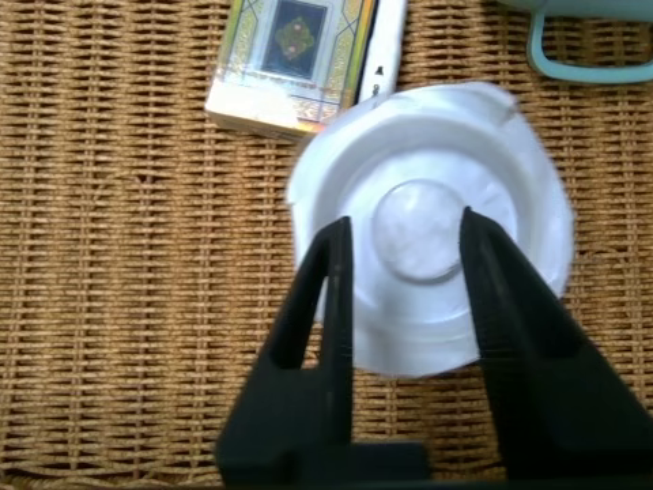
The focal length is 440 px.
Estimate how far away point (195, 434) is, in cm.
19.6
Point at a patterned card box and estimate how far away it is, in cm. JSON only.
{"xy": [294, 61], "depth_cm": 19.3}
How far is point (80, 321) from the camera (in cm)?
19.9
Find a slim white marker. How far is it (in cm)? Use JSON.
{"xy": [385, 40], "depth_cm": 19.7}
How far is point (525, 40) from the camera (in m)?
0.217
